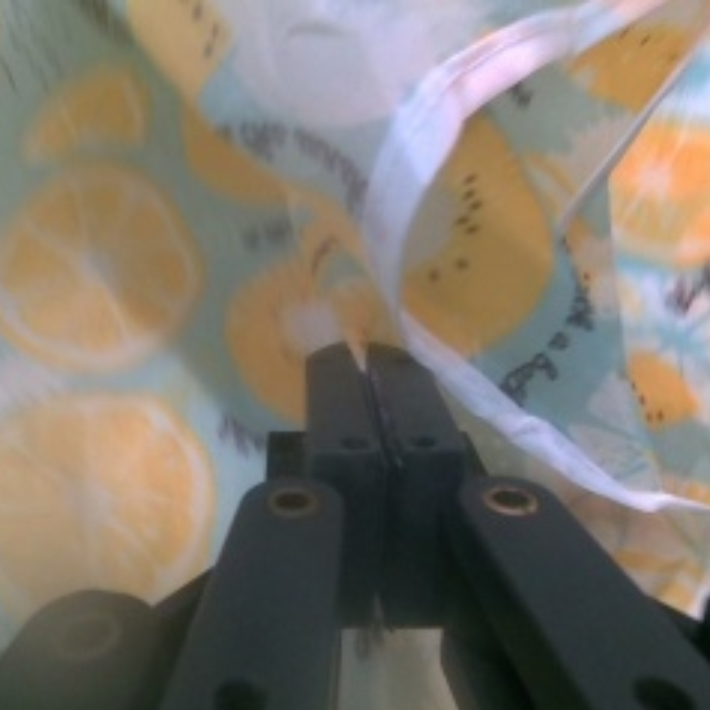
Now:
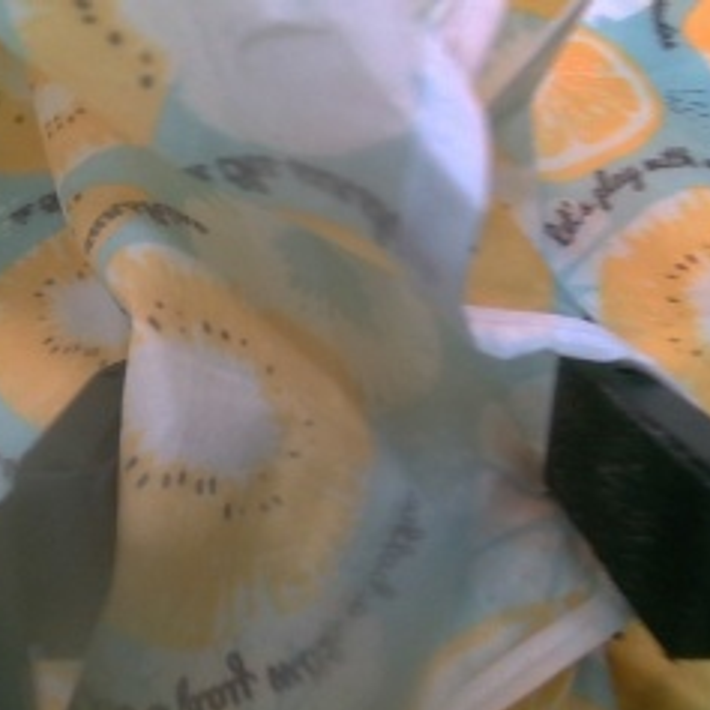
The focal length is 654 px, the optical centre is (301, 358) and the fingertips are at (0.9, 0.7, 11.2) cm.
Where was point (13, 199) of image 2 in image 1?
[244, 224]
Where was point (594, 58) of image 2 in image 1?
[709, 157]
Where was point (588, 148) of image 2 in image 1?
[699, 244]
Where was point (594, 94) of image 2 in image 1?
[707, 192]
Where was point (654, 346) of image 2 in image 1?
out of view
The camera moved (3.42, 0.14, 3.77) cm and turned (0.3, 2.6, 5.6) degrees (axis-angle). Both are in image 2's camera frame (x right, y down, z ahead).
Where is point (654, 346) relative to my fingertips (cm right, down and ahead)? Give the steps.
In image 1: out of view, so can't triangulate
Estimated depth ≈ 11.7 cm
Right of the camera = (x − centre x) × depth ÷ focal length = (654 − 301) × 11.7 ÷ 654 = 6.3 cm
Down from the camera = (y − centre y) × depth ÷ focal length = (346 − 358) × 11.7 ÷ 654 = -0.2 cm
From the fingertips = (right, down, depth) − fingertips = (6.3, -0.2, 11.7) − (0.9, 0.7, 11.2) = (5.4, -0.9, 0.5) cm
Would closing now pinch that exact spot? no
